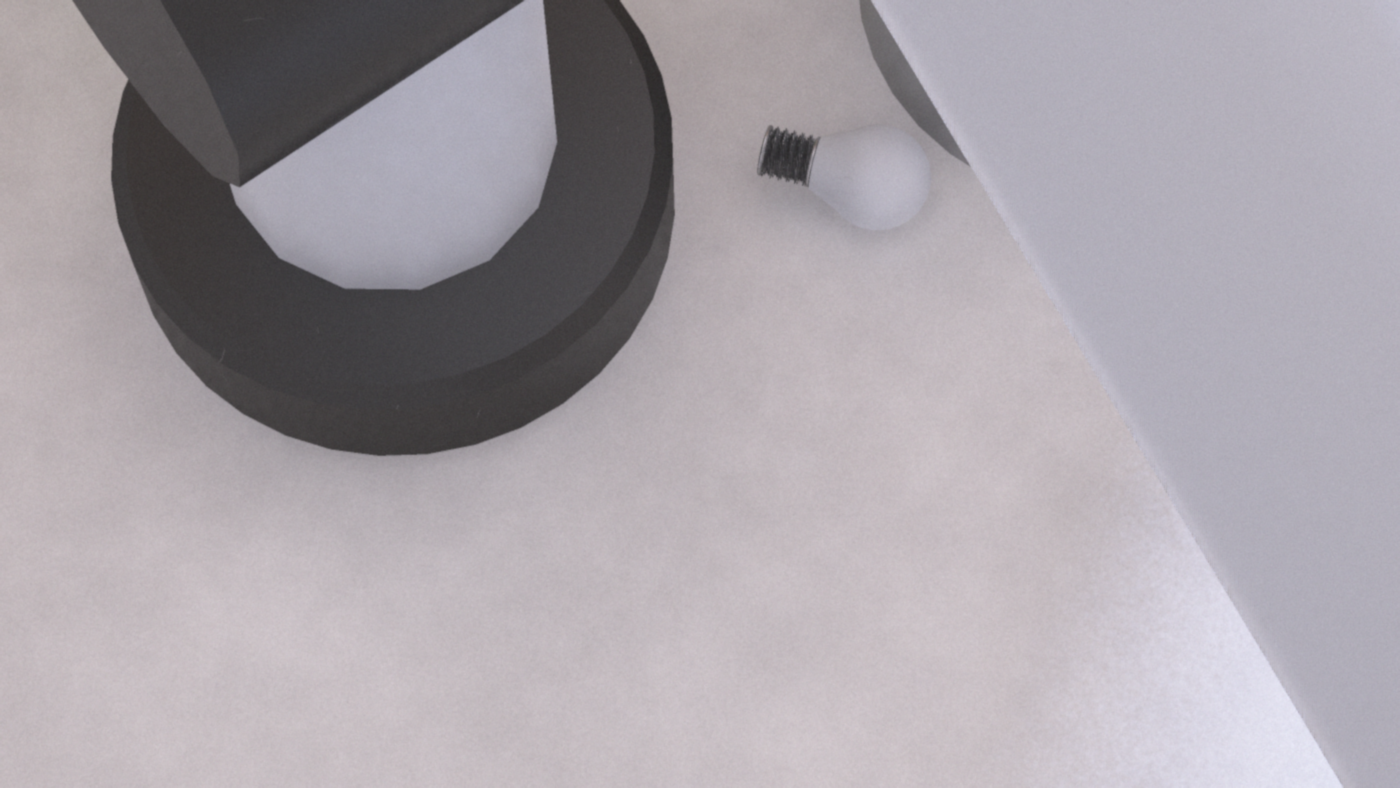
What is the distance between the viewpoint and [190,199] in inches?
28.49

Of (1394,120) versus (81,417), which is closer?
(1394,120)

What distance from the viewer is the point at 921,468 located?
737mm

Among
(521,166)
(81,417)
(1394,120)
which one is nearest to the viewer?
(1394,120)

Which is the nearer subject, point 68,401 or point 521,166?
point 521,166

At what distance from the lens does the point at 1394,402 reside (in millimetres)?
238

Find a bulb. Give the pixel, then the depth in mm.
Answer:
[854, 171], 740 mm

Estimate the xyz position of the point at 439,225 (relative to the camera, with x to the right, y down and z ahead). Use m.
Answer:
(-0.053, -0.034, 0.693)

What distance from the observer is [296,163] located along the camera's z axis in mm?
664

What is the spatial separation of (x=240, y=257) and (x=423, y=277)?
4.0 cm

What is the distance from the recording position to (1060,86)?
0.247m

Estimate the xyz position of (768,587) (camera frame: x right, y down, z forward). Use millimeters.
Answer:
(15, 41, 727)

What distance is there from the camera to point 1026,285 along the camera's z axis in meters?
0.753

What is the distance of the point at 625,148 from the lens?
72.8 cm

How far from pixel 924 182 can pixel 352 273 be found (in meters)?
0.129

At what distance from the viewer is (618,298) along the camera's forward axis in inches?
28.31

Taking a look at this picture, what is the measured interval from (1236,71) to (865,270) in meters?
0.518
